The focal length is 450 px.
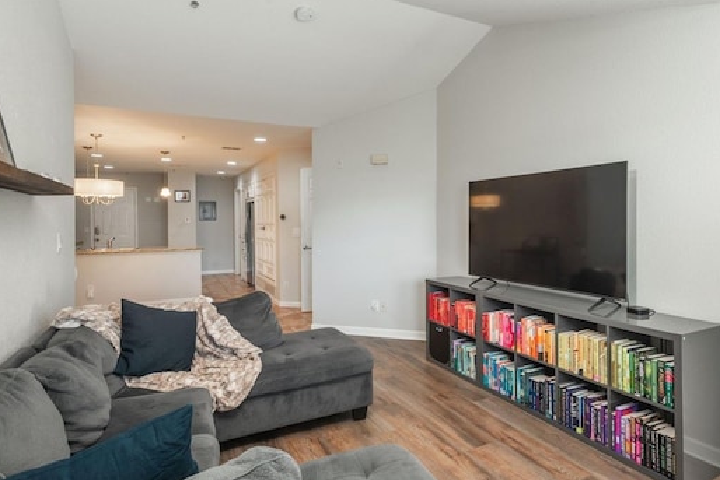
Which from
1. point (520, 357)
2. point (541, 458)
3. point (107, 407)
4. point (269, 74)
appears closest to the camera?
point (107, 407)

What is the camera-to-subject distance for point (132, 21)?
326 cm

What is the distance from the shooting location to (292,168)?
672 centimetres

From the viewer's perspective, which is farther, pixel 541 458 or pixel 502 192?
pixel 502 192

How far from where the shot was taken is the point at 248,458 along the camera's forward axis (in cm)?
101

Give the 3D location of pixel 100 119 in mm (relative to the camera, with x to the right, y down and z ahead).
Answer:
(-2828, -1327, 5068)

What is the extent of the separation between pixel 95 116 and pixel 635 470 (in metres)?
5.59

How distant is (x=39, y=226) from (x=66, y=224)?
2.83 ft

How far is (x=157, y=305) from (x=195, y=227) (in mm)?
7589

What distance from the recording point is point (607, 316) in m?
2.52

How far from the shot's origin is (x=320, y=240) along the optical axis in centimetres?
531

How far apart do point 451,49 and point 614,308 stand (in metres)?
2.67

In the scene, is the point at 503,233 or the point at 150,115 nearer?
the point at 503,233

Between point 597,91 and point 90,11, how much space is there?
350cm

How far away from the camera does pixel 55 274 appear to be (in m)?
2.93

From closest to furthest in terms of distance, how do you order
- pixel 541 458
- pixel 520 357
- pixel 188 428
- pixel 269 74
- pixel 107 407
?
pixel 188 428 < pixel 107 407 < pixel 541 458 < pixel 520 357 < pixel 269 74

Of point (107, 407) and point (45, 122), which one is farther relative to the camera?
point (45, 122)

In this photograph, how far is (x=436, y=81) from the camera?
458 centimetres

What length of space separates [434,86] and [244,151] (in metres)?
3.54

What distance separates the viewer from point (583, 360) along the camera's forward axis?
104 inches

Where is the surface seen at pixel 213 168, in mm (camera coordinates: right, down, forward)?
(-2980, -1480, 9401)

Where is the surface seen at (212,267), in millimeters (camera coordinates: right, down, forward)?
(-3557, 663, 11227)

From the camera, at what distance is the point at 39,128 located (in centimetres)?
257
